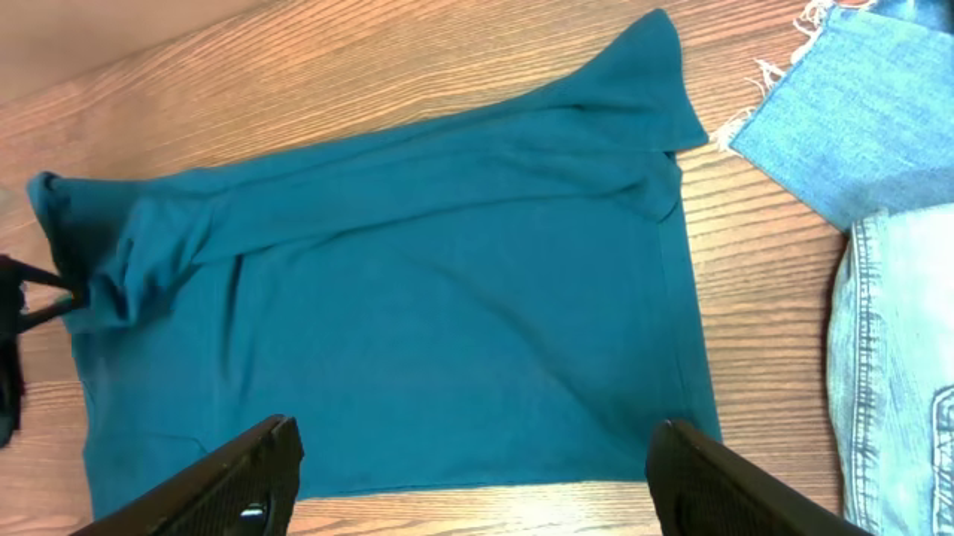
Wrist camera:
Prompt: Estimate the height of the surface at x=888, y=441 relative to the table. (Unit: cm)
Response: 2.8

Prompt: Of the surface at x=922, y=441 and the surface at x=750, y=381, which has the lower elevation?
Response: surface at x=750, y=381

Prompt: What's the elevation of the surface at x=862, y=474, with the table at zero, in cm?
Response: 3.1

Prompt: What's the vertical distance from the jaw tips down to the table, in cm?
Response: 31.9

